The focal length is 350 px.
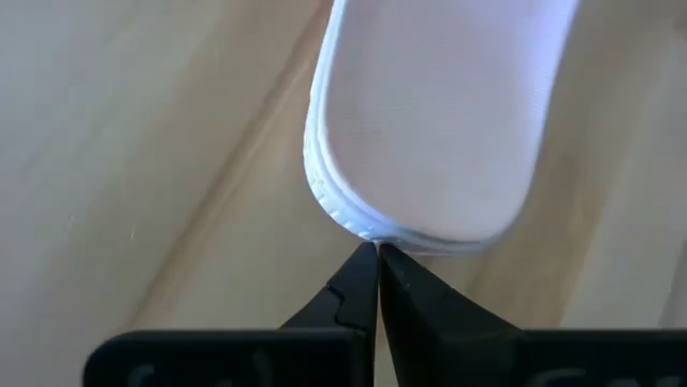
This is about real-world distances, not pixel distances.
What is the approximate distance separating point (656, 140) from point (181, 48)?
20.6 cm

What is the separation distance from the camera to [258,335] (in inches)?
1.35

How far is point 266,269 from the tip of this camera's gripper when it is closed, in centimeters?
4.1

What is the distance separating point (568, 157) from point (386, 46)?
0.315ft

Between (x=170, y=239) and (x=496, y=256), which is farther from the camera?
(x=496, y=256)

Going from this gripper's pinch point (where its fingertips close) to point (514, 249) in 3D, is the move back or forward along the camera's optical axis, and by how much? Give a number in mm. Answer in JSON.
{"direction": "forward", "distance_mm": 30}

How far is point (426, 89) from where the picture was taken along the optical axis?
0.111m

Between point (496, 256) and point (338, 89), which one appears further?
point (496, 256)

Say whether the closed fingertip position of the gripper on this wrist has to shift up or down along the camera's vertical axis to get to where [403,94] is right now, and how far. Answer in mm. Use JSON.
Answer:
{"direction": "up", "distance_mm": 51}

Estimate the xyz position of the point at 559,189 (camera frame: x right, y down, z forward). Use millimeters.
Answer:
(90, -3, 146)

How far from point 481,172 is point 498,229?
1.8cm

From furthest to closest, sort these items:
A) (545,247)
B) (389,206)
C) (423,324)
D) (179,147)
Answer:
1. (545,247)
2. (179,147)
3. (389,206)
4. (423,324)

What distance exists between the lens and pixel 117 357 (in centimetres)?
3.5

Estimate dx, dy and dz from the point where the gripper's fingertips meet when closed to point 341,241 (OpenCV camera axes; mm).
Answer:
(-12, -3, 18)

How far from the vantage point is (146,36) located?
12.3cm

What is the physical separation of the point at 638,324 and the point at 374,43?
159 mm

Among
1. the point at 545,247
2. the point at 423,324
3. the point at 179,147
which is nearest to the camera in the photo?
the point at 423,324

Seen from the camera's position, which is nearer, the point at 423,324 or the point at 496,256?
the point at 423,324

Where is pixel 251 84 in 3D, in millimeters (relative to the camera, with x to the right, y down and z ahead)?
(-35, -41, 127)

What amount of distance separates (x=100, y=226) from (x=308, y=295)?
7.3cm

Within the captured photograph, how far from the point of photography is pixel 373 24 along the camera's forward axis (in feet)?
0.367

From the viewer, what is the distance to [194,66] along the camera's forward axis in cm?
12.5

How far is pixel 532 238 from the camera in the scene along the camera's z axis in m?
0.142

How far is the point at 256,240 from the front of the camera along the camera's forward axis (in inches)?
4.81

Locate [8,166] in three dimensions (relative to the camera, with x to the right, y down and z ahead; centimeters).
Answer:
(-10.9, -1.0, 11.1)

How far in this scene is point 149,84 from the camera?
0.121 metres

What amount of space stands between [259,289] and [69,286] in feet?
0.196
